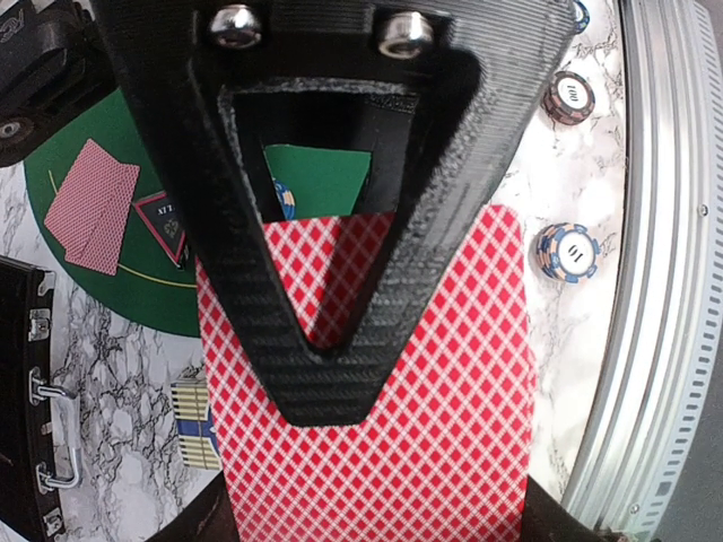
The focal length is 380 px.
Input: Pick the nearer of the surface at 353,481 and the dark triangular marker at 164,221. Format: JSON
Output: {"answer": "surface at 353,481"}
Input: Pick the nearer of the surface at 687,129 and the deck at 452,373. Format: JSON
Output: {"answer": "deck at 452,373"}
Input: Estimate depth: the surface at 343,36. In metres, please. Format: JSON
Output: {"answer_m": 0.042}
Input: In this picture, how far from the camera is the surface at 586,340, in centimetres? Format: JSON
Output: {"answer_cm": 24.7}
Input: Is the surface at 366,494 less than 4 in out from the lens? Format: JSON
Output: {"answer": true}
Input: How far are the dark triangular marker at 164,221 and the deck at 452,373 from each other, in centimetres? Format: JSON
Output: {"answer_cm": 24.4}
